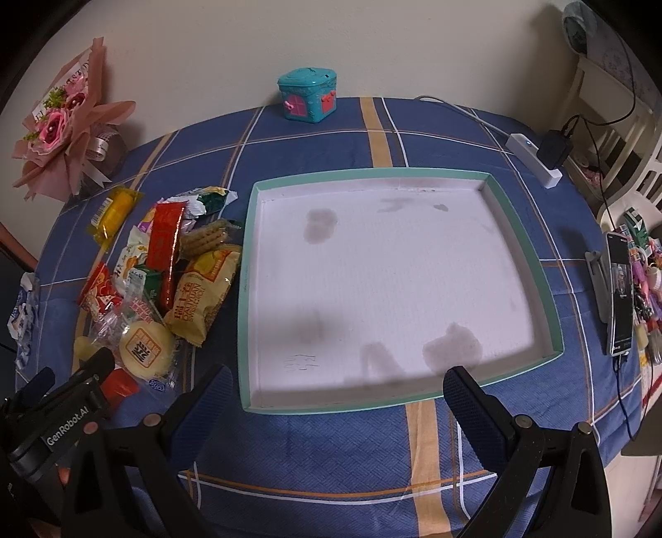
What depth does the camera see the white tray seen at (524, 244) at (centimetres)? Round it. Reply in plain English. 22cm or so.
Find the distance between the surface at (440, 498) and the camera. Give it in centimetres. Round it. Reply in plain English. The depth is 15cm.
Give me the depth of the surface at (262, 397). Give it in centimetres. Round it. Reply in plain English. Approximately 19cm.
Let me know the depth of the surface at (413, 362). Give it in centimetres. Round it. Reply in plain English. Close to 20cm.
If I'm looking through this camera, how far away is the surface at (228, 466) (centimetres)? Round it. Reply in plain English. Close to 17cm.
Are the camera and the surface at (486, 443) separated by more than 12cm? No
What distance separates the surface at (512, 311) from the camera (centimetres)? Round it. Reply in plain English. Its depth is about 21cm.
So is the surface at (362, 379) further from the camera than 11cm, would you say? Yes
